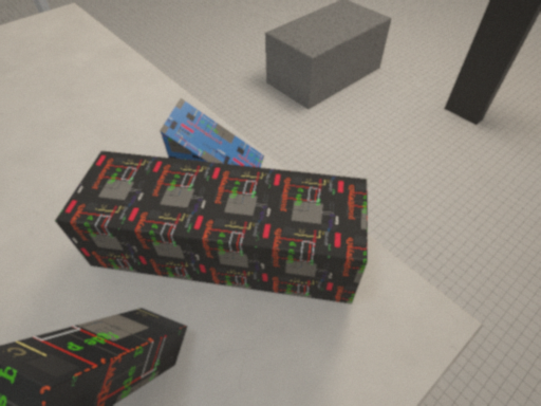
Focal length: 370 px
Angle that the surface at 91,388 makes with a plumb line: 0 degrees
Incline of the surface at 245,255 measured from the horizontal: 90 degrees
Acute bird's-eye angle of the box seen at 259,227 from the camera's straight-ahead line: 80 degrees
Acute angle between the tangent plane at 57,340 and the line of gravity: 33 degrees
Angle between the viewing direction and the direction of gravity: 39 degrees
